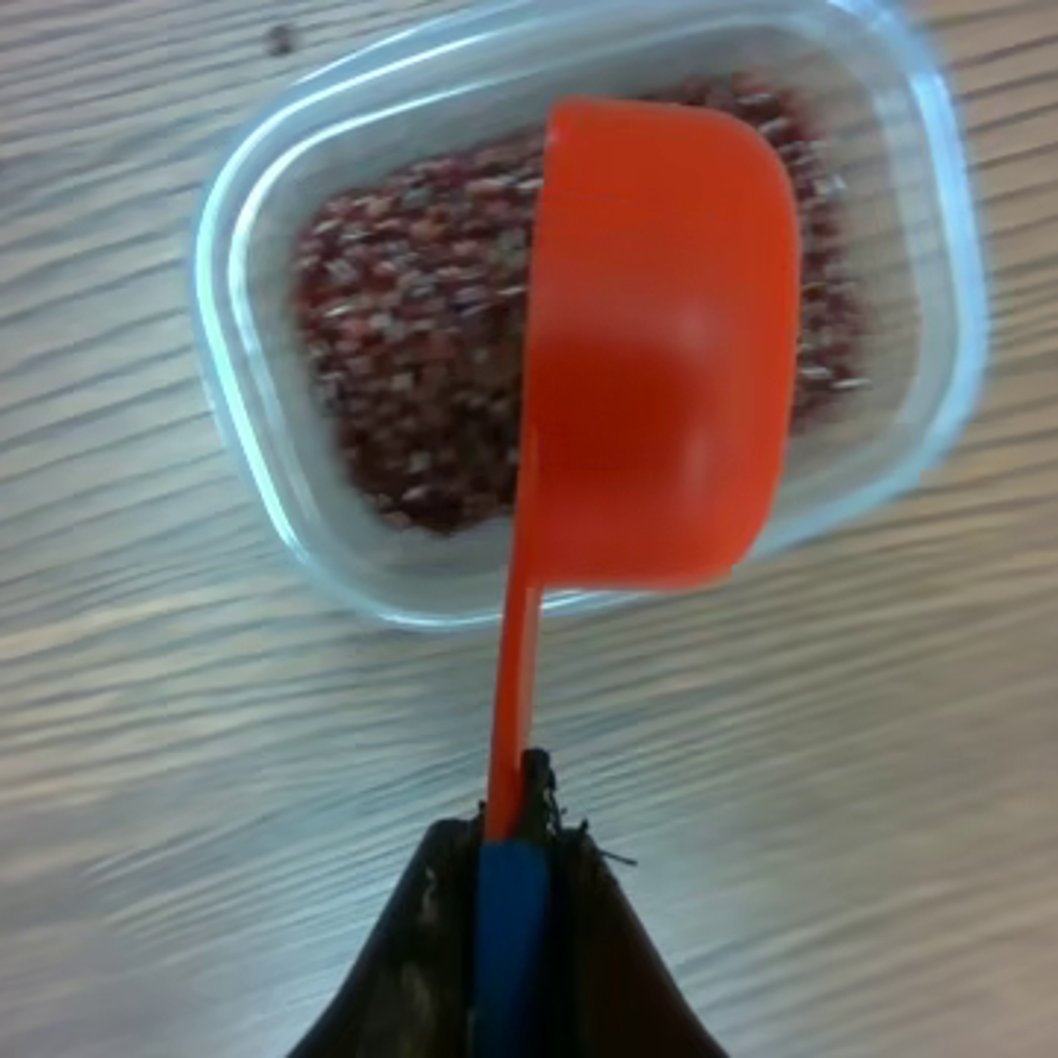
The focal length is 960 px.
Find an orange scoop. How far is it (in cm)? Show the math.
Pixel: (665, 245)
Edges: (520, 467), (775, 488)
Apparent size = sqrt((775 - 520)^2 + (488 - 467)^2) = 256 px
True size ≈ 2.8 cm
Distance = focal length * true size / apparent size = 960 * 2.8 / 256 = 10.5 cm
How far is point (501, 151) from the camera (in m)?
0.21
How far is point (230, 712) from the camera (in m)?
0.28
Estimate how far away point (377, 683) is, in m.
0.28
